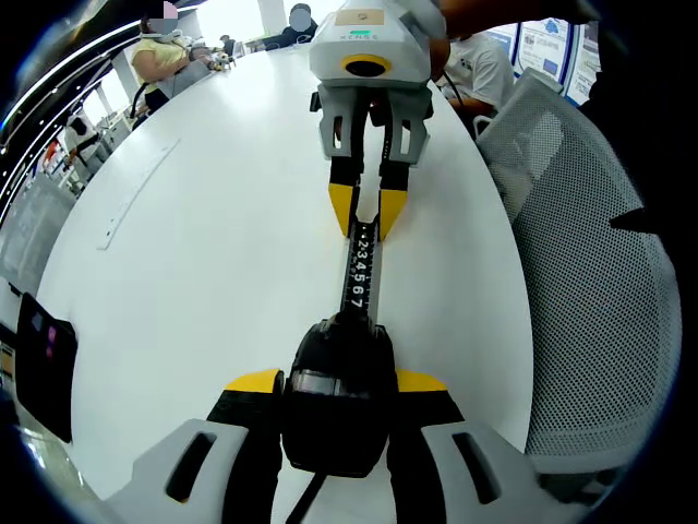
The picture puts the black tape measure case at [339, 394] at a depth of 7.6 centimeters.
Taking depth into account, point [509, 427] and the black tape measure case at [339, 394] are 17.8 centimeters apart.
The estimated depth of point [509, 427] from the camera is 12.3 centimeters.
